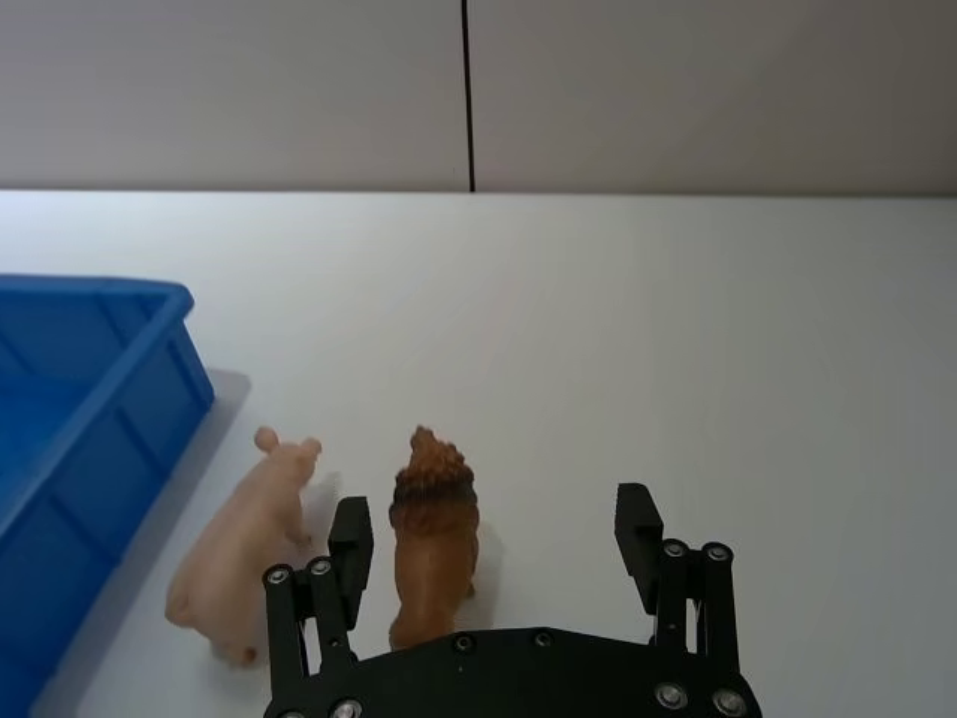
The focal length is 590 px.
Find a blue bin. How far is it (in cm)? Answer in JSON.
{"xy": [105, 382], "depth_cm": 25.0}
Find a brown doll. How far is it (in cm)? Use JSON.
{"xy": [434, 512], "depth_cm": 20.6}
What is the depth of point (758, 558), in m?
0.26
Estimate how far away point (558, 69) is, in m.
0.45
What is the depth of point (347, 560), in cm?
15.4
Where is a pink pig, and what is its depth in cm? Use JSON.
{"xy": [214, 597], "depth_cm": 20.6}
